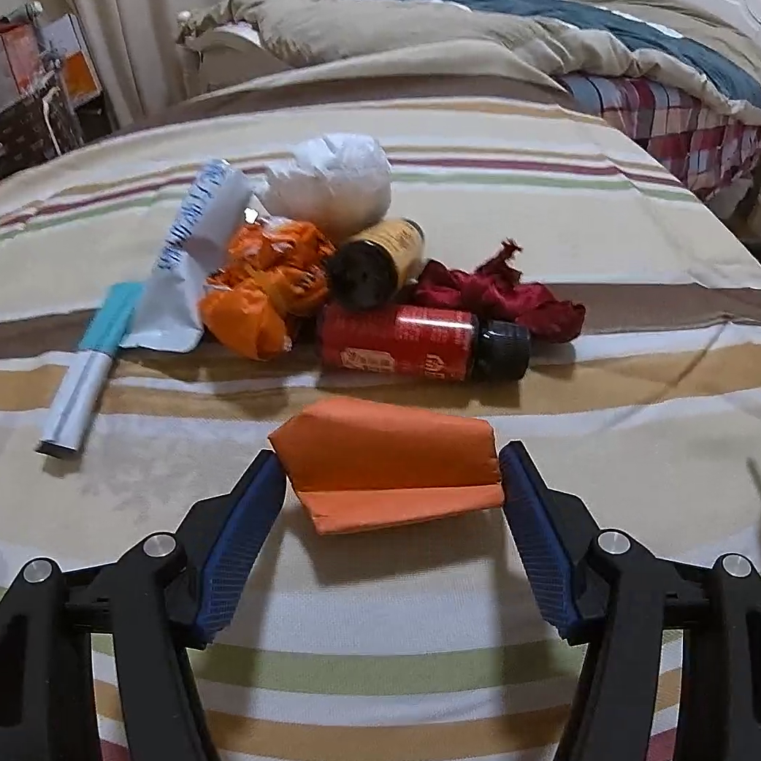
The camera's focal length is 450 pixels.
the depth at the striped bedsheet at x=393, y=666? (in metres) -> 0.096 m, roughly.
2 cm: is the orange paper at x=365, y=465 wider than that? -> Yes.
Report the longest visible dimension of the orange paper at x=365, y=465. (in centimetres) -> 5.4 cm end to end.
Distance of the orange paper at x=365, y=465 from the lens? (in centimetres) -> Looks like 11.1 cm.
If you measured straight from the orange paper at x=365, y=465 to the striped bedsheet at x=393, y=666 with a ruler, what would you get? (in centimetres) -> It comes to 5.6 cm.
